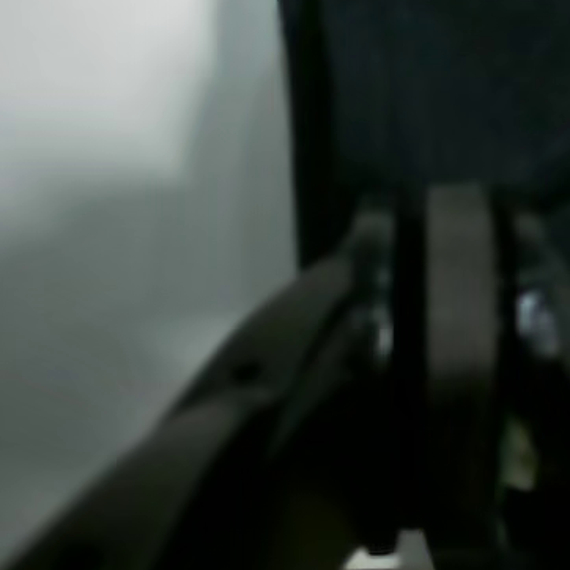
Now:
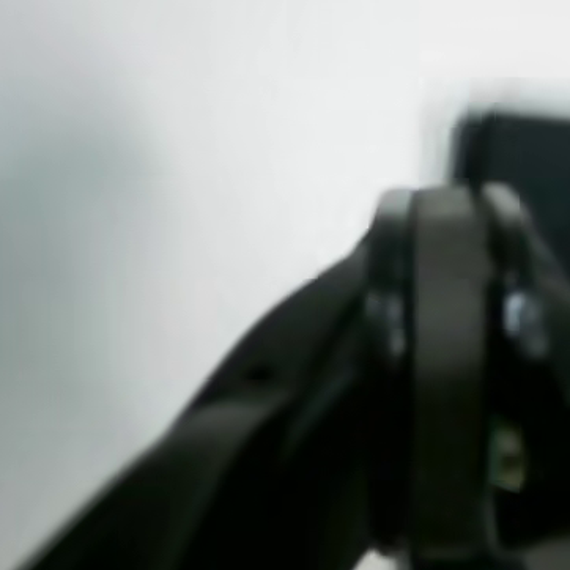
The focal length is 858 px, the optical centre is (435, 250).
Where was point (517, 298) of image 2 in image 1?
on the gripper
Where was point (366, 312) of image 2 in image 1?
on the gripper
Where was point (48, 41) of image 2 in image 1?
out of view
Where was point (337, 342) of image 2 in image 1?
on the gripper
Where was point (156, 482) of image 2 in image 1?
on the gripper
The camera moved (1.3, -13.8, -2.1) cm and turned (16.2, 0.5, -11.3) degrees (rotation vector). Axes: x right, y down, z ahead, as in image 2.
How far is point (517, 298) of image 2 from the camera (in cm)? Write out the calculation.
In image 1: it moves with the camera, so can't triangulate
Depth by eye: about 9.9 cm
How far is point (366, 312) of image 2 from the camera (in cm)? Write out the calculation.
In image 1: it moves with the camera, so can't triangulate
Depth by eye: about 9.8 cm
